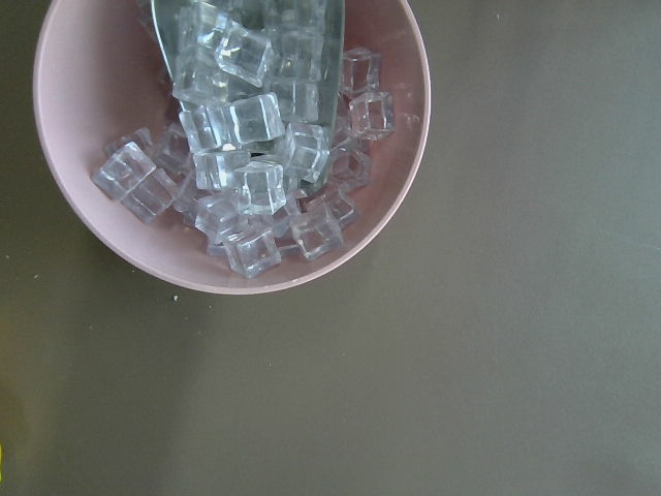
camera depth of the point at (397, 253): 0.349 m
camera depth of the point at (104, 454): 0.352 m
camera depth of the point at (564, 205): 0.350 m
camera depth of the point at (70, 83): 0.256 m
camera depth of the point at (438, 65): 0.337 m
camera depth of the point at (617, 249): 0.355 m
